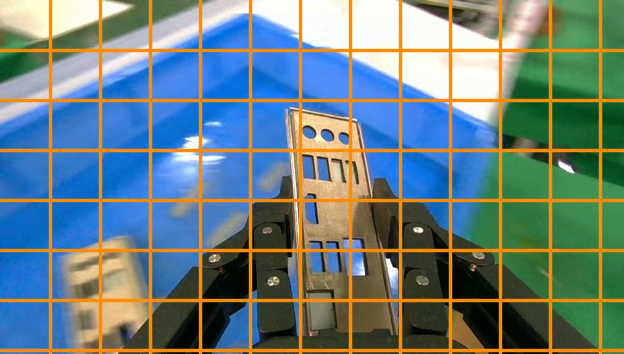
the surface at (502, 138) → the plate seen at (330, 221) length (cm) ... 138.3
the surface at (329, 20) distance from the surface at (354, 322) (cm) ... 59.5
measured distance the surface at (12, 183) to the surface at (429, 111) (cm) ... 41.4
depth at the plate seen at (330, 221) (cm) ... 15.2
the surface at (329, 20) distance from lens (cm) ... 60.4
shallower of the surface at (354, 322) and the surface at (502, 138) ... surface at (354, 322)
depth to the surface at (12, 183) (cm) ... 26.6
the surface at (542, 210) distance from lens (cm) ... 68.8
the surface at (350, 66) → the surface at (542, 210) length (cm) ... 57.9
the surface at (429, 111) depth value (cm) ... 37.7
